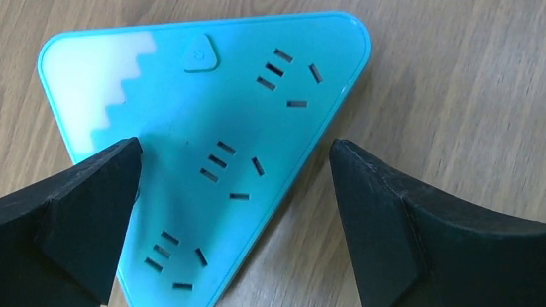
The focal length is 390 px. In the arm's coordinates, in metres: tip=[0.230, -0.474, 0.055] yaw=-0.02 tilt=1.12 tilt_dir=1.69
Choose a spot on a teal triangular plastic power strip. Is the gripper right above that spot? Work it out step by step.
Teal triangular plastic power strip: at (229, 102)
Where the gripper would land: (235, 145)
Error right in the image ~ 0.000 m
Error up in the image ~ 0.016 m
Image right, in the arm's axes = (cos(yaw), sin(yaw)) = (cos(-0.02), sin(-0.02)) = (1.000, -0.020)
Image up, in the arm's axes = (-sin(yaw), cos(yaw)) = (0.020, 1.000)
Move = error right * image right + error up * image up = 0.000 * (1.000, -0.020) + 0.016 * (0.020, 1.000) = (0.000, 0.016) m
Target = tip + move = (0.230, -0.474) + (0.000, 0.016) = (0.230, -0.458) m
Length of the move = sqrt(0.000**2 + 0.016**2) = 0.016 m
Lined up (within 0.02 m)? 0.016 < 0.02, so yes
